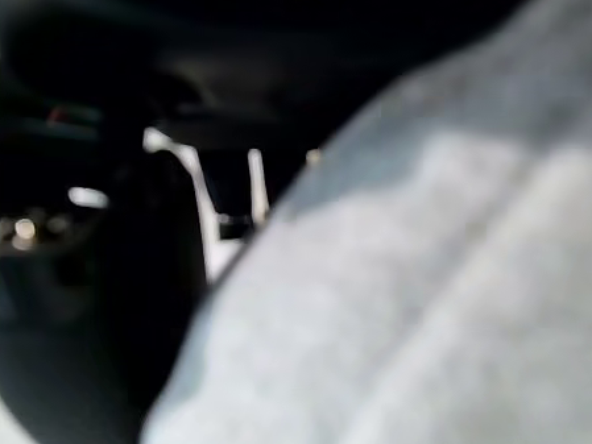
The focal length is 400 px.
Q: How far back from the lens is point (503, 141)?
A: 5.1 centimeters
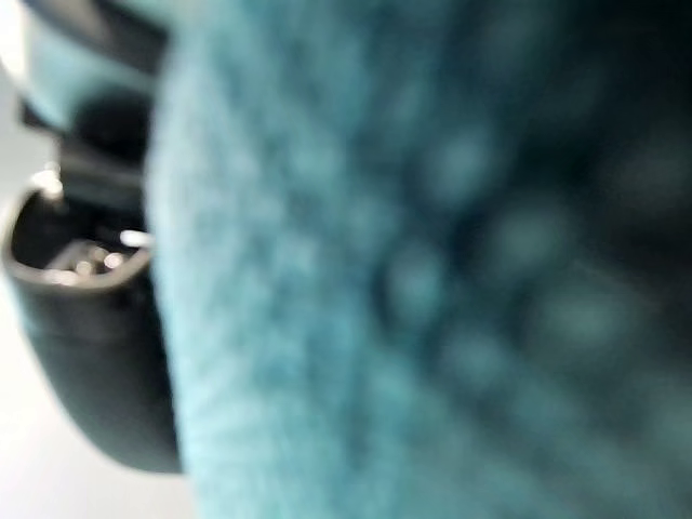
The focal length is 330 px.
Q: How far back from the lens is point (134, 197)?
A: 6.2 centimeters
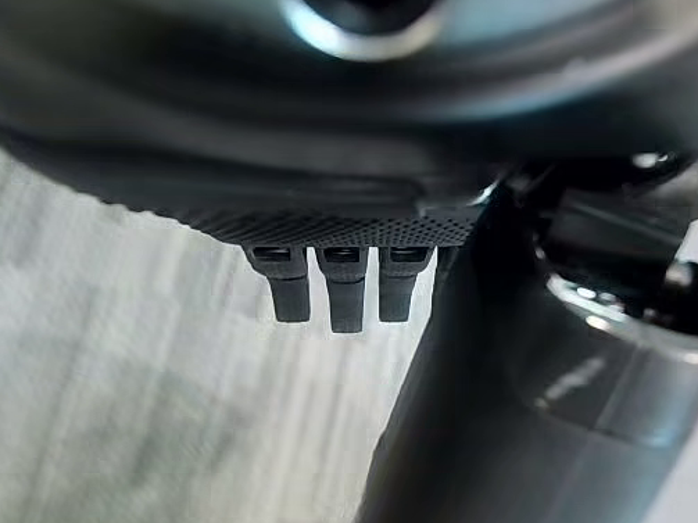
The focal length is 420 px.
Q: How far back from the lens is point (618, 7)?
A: 4.1 centimeters
